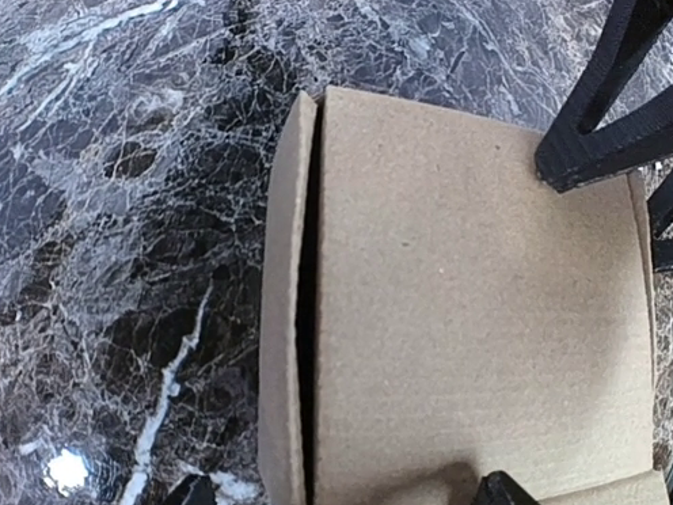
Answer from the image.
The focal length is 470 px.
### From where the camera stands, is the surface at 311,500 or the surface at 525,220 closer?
the surface at 311,500

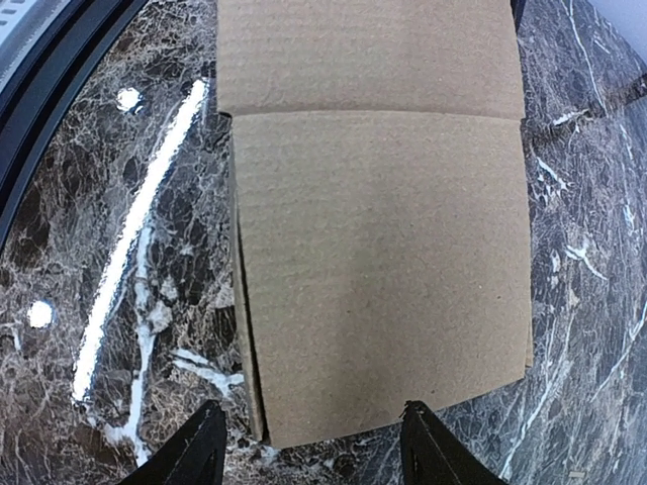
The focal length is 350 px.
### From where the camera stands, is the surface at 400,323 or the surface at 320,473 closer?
the surface at 400,323

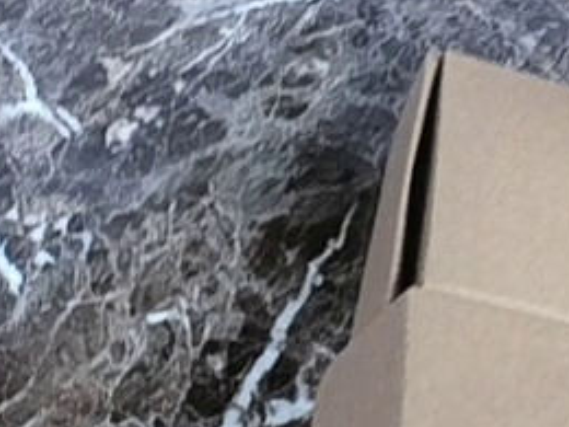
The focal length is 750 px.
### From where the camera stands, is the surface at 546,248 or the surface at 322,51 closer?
the surface at 546,248

